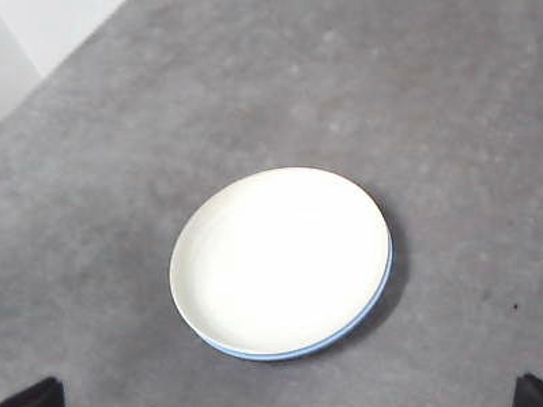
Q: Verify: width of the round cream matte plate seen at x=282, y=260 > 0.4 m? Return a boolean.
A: False
